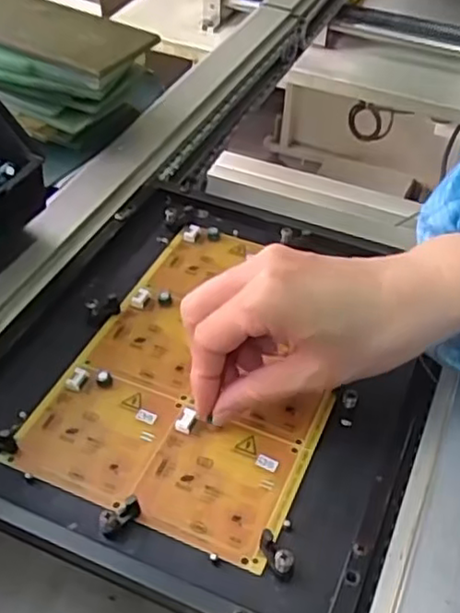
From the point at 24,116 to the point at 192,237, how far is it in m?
0.171

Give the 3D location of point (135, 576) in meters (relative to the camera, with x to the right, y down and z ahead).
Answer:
(-0.041, 0.117, 0.282)

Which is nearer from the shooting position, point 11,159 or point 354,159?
point 11,159

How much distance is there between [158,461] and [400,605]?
0.132m

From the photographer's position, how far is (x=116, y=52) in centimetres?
49.9

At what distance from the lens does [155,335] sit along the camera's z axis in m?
0.393

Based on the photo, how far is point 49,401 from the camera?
14.11 inches

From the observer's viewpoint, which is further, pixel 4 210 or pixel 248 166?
pixel 248 166

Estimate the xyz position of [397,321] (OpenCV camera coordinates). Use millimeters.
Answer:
(77, 7, 304)

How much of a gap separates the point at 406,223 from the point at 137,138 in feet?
1.662

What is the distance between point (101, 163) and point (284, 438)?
26.6 cm

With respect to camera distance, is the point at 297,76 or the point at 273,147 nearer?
the point at 297,76

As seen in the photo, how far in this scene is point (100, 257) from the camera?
0.442 meters

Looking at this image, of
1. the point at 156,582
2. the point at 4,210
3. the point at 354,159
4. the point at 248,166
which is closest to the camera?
the point at 156,582

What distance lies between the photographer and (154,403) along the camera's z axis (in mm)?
357

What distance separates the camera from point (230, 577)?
29.1 centimetres

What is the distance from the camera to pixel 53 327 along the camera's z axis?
1.315ft

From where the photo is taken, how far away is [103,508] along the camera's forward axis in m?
0.315

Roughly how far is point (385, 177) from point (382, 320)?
4.835ft

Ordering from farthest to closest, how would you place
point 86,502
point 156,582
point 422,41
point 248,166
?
point 248,166
point 422,41
point 86,502
point 156,582

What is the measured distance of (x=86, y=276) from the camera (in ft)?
1.406

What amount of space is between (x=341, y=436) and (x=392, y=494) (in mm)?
43

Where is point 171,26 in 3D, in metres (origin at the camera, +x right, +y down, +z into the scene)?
(-0.082, -0.397, 0.964)
